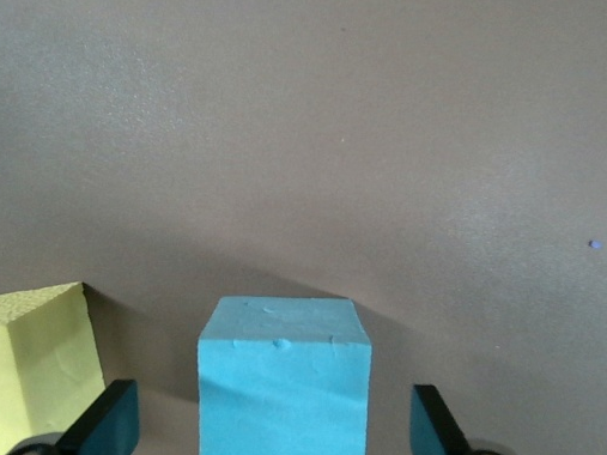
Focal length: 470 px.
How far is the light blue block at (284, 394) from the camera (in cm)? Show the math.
Actual size: about 6.0 cm
Edge pixels: (200, 392), (367, 396)
Size in the image = sqrt((367 - 200)^2 + (396 - 392)^2) = 167 px
Distance = focal length * actual size / size in the image = 470 * 6.0 / 167 = 16.9 cm
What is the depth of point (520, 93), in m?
0.21
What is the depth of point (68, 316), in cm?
20.3
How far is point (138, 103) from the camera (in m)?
0.21
